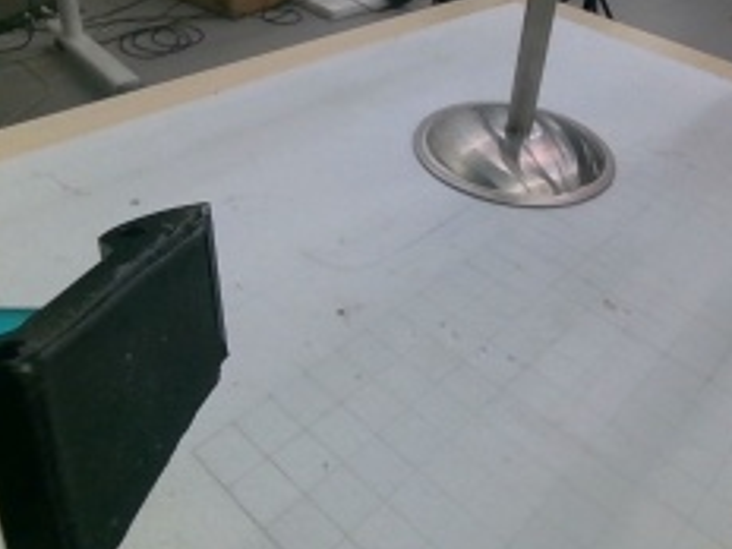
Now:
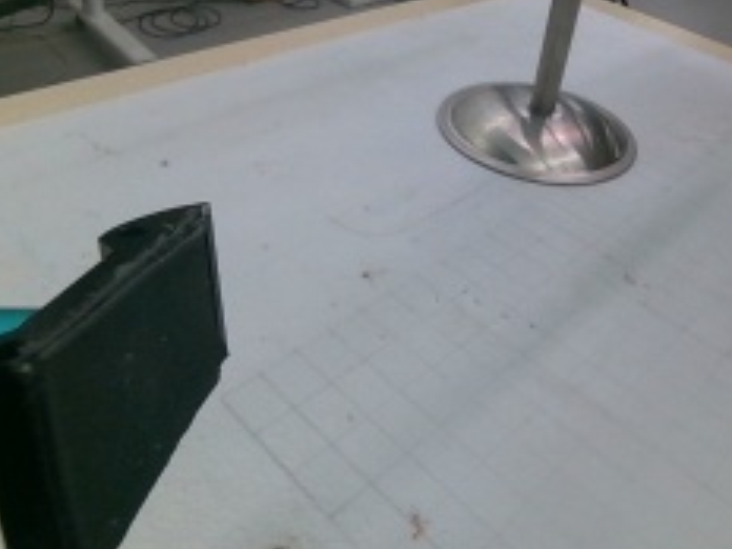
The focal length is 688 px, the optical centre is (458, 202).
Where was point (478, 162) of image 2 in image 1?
[455, 187]
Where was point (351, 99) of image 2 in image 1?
[326, 126]
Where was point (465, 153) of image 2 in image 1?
[441, 178]
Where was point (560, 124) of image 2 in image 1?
[538, 144]
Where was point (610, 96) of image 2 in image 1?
[588, 111]
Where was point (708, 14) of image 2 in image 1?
[690, 14]
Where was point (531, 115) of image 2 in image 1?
[508, 135]
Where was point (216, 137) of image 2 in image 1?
[188, 172]
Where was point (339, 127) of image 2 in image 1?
[313, 156]
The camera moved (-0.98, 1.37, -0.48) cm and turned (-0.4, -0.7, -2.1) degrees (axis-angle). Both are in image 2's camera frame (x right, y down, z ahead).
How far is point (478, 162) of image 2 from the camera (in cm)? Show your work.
In image 1: (455, 187)
Lens distortion: small
Corrected for the turn = (455, 187) rotated by (0.4, 0.7, 2.1) degrees = (464, 182)
Parallax in y = 182 - 162 = 20 px
Pixels from centre = 182 - 202 = -20 px
Depth = (focal length · move down - pixels from centre · move ahead) / parallax = (688 · 1.37 - (-20) · (-0.48)) / 20 = (942.56 - 9.6) / 20 = 932.96 / 20 = 46.6 cm
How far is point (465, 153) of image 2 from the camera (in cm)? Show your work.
In image 1: (441, 178)
Lens distortion: small
Corrected for the turn = (441, 178) rotated by (0.4, 0.7, 2.1) degrees = (450, 173)
Parallax in y = 173 - 153 = 20 px
Pixels from centre = 173 - 202 = -29 px
Depth = (focal length · move down - pixels from centre · move ahead) / parallax = (688 · 1.37 - (-29) · (-0.48)) / 20 = (942.56 - 13.92) / 20 = 928.64 / 20 = 46.4 cm
